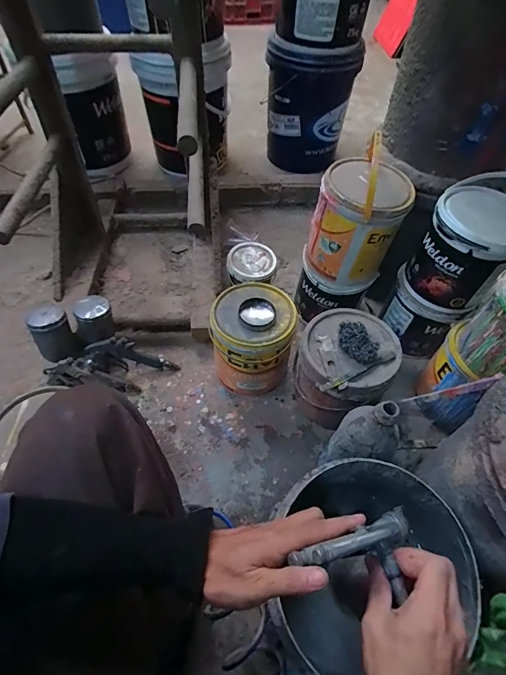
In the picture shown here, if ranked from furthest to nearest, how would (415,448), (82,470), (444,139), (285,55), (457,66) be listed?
(285,55)
(415,448)
(444,139)
(457,66)
(82,470)

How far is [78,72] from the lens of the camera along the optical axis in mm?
1141

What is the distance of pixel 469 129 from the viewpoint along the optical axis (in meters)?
0.70

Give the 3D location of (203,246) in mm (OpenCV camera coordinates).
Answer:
(-148, -271, 1114)

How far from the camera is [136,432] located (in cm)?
42.9

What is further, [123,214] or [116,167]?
[116,167]

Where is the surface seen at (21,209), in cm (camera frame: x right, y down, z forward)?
(-43.9, -24.4, 71.0)

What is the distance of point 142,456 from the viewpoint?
419mm

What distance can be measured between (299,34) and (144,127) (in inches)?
26.61

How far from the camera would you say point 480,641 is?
43.9 cm

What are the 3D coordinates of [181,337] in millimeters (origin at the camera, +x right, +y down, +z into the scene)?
(-192, 1, 997)

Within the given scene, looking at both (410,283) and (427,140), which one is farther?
(410,283)

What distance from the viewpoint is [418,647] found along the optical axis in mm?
270

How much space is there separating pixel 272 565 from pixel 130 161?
1.61 metres

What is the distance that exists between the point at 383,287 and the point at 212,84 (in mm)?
836

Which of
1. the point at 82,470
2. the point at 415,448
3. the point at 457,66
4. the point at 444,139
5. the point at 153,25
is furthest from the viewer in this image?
the point at 153,25

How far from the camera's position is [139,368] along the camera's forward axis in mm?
933

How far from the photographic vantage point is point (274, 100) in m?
1.30

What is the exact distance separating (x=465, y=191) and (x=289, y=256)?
0.55 metres

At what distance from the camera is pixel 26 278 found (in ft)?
3.65

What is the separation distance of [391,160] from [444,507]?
0.69 metres

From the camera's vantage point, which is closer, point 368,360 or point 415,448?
point 368,360

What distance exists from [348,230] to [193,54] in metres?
0.53
